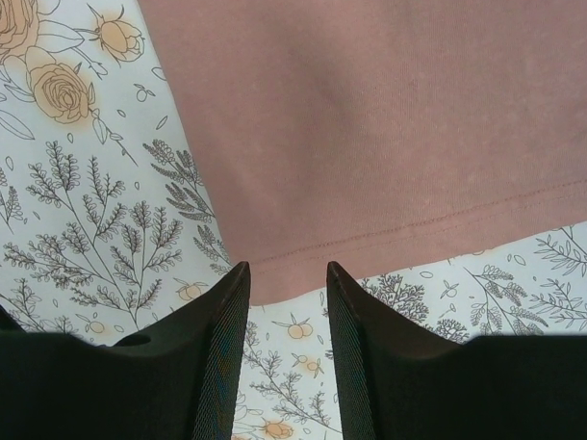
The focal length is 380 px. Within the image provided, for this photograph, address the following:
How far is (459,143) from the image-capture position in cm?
17.8

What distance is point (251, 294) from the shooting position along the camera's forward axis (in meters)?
0.22

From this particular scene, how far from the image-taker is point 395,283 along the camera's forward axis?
8.37 inches

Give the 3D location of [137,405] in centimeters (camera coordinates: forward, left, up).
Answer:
(4.9, 2.1, -2.5)

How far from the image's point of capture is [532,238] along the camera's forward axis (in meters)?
0.20

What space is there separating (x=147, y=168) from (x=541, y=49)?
0.19 meters

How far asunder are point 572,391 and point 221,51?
6.60 inches

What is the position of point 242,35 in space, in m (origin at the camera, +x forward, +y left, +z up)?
(0.160, 0.022, 0.079)

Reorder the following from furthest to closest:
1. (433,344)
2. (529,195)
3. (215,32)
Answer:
1. (529,195)
2. (215,32)
3. (433,344)

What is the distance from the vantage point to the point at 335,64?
165 millimetres

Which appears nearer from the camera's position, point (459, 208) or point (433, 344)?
point (433, 344)

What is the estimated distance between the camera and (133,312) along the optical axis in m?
0.23

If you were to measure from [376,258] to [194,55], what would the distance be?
5.30 inches

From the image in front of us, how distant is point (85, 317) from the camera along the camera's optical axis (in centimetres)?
22.8

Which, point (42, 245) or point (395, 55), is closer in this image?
point (395, 55)

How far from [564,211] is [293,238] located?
0.14m

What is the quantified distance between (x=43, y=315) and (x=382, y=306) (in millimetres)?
222

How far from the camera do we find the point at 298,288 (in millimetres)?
214

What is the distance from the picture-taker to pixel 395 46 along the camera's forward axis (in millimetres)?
161

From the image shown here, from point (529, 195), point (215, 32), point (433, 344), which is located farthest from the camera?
point (529, 195)

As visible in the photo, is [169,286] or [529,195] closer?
[529,195]

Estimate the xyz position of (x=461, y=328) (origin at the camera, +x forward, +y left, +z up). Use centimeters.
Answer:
(22.5, -10.0, -6.5)

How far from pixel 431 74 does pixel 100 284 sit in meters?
0.21
